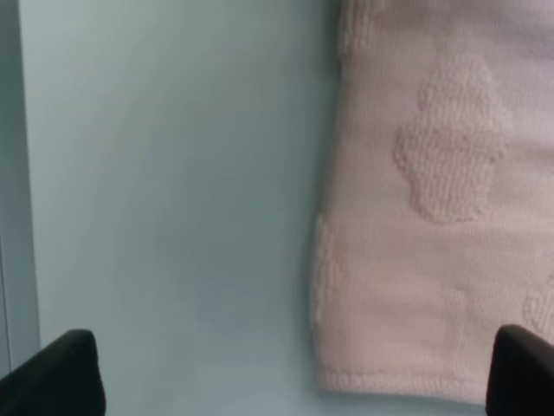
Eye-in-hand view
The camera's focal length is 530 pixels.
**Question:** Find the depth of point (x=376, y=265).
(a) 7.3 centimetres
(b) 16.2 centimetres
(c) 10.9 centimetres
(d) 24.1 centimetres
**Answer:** (b) 16.2 centimetres

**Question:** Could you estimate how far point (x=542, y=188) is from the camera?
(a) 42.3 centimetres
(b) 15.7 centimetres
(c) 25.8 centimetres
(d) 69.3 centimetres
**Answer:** (b) 15.7 centimetres

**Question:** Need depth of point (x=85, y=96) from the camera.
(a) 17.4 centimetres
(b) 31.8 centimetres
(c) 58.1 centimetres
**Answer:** (a) 17.4 centimetres

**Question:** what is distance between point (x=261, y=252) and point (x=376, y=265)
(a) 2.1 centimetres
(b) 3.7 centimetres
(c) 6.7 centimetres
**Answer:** (b) 3.7 centimetres

